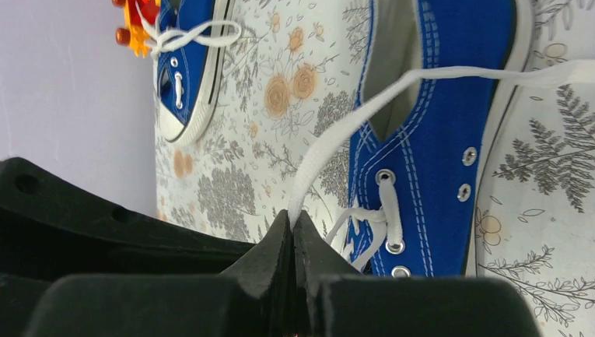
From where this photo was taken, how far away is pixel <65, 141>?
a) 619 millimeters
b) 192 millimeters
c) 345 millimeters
a)
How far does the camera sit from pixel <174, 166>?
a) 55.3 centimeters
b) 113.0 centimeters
a)
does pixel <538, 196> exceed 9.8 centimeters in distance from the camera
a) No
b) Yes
b)
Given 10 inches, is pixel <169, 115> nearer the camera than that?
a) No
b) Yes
a)
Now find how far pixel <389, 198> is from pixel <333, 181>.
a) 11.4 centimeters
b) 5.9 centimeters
a)
